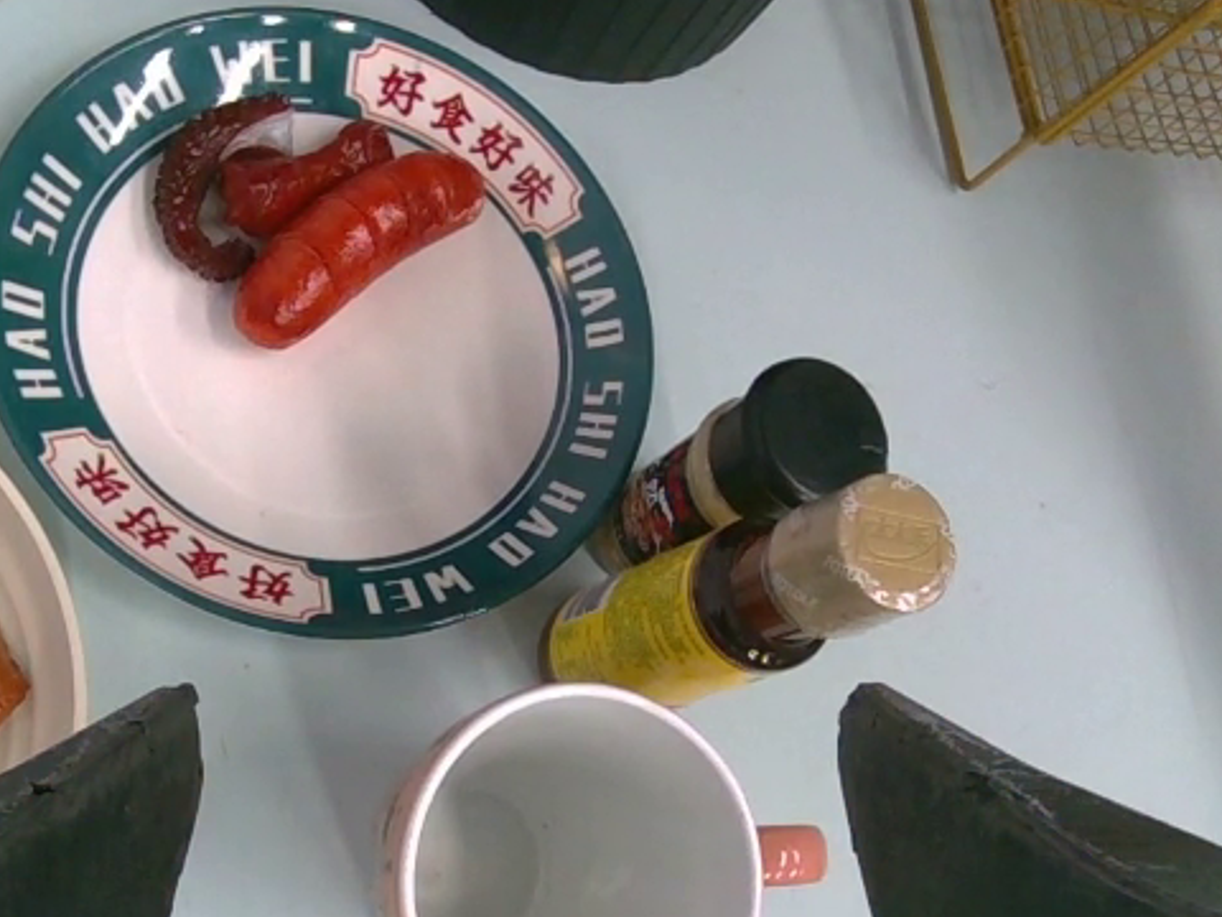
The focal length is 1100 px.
Input: If the picture were rotated 270 degrees clockwise, would the black-capped bottle at (795, 439) appear above or below the mug?
Output: above
Input: If the image centre were the origin and the x-axis pointed left, would the black-capped bottle at (795, 439)'s x value be positive or negative?
Output: negative
